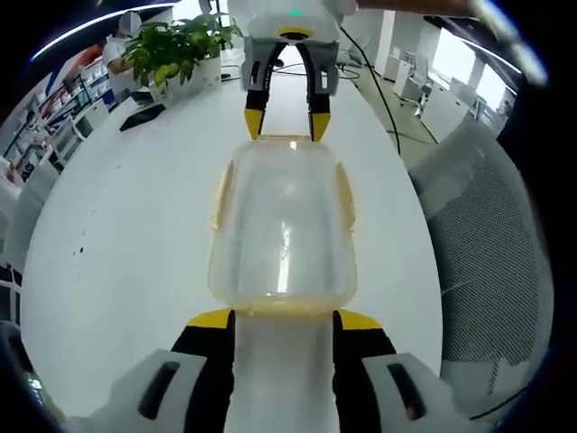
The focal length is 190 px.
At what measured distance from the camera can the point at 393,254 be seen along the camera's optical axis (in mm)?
211

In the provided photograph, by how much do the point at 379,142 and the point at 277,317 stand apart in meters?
0.358

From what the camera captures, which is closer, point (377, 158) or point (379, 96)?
point (377, 158)

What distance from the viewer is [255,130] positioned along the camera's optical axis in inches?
7.74

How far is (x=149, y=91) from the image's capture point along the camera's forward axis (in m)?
0.419

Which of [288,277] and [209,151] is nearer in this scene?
[288,277]

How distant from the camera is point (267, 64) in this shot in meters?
0.142

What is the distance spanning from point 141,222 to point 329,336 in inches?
11.46

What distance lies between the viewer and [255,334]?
166 mm

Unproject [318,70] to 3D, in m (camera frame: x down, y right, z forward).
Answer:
(-0.156, 0.035, 0.146)

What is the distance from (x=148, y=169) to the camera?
0.285 m

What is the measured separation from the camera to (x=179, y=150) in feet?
1.007

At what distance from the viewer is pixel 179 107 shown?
1.371ft

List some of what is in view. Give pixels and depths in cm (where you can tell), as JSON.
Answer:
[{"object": "clear plastic container", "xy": [283, 225]}, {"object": "white table", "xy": [135, 235], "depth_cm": 21.6}, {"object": "potted plant", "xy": [175, 45]}, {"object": "black cable", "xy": [381, 90]}, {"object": "grey mesh chair", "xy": [492, 244]}]

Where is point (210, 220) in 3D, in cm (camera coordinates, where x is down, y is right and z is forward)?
(-0.4, -9.4, 23.0)

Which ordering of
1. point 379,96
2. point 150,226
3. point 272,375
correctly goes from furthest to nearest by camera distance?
1. point 379,96
2. point 150,226
3. point 272,375

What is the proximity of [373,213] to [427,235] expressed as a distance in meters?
0.098

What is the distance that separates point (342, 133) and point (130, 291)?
1.455 ft
